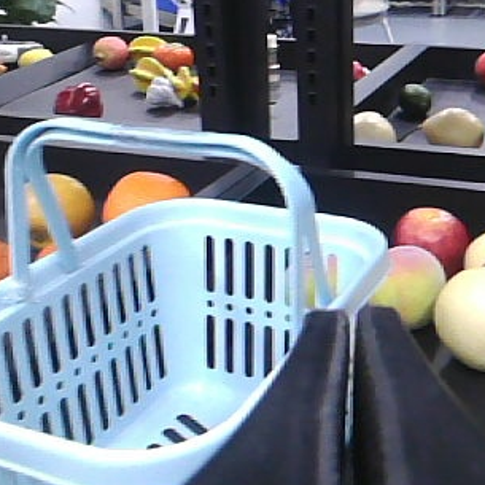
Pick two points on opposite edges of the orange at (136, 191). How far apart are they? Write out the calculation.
True size ≈ 7.5 cm
Endpoints: (105, 201), (175, 179)
Size in the image = √((175 − 105)² + (201 − 179)²) = 73 px
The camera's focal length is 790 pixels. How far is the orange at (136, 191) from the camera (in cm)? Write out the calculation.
Depth = focal length × true size / size in the image = 790 × 7.5 / 73 = 81.2 cm
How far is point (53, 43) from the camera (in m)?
1.942
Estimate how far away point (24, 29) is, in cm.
196.1
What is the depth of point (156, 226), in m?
0.579
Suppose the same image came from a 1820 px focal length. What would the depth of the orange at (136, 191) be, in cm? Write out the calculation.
Depth = focal length × true size / size in the image = 1820 × 7.5 / 73 = 187.0 cm
